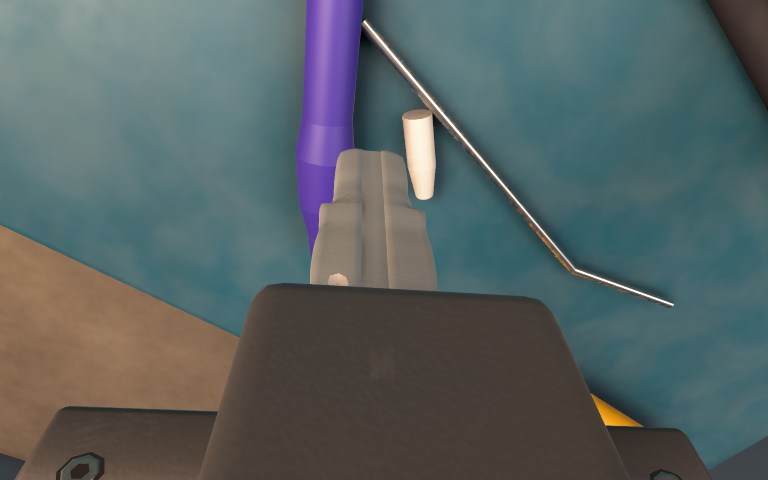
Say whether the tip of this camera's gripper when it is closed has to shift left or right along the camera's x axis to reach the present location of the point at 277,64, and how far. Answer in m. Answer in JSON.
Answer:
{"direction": "left", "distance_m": 0.050}

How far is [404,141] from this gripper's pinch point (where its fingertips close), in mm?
123

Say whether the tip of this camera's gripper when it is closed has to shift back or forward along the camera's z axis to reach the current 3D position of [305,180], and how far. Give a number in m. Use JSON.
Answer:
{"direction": "forward", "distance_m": 0.097}

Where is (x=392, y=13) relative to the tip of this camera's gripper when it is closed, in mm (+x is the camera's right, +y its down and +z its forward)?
(9, -90, 81)

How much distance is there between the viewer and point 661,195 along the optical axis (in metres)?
0.31

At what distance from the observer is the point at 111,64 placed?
256mm

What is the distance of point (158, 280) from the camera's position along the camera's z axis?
32.9cm

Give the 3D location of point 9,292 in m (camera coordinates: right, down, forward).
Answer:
(-0.933, 0.131, 1.248)

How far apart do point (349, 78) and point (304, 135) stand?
37 mm

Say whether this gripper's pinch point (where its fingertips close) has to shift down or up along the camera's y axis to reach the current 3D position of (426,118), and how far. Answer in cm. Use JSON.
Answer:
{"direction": "up", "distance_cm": 4.1}

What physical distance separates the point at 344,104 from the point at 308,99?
0.058 ft

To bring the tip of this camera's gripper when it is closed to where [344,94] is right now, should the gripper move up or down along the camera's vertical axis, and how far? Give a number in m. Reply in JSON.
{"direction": "up", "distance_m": 0.048}

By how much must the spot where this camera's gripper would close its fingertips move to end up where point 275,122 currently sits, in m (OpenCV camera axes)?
(-0.055, -0.042, 0.108)

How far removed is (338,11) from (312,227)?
0.374 ft

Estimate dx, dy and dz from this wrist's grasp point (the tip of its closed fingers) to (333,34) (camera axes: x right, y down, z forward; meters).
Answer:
(-0.018, -0.071, 0.060)

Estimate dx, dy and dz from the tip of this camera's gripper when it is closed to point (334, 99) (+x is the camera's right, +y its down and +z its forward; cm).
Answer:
(-1.9, -4.6, 7.5)

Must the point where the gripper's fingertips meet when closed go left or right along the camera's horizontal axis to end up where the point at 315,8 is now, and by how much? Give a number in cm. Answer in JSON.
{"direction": "left", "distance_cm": 2.6}

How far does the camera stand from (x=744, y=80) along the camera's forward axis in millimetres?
274

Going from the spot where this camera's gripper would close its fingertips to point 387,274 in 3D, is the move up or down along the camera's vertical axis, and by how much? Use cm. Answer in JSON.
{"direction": "down", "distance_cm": 3.0}

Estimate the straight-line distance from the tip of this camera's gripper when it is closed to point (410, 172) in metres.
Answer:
0.12
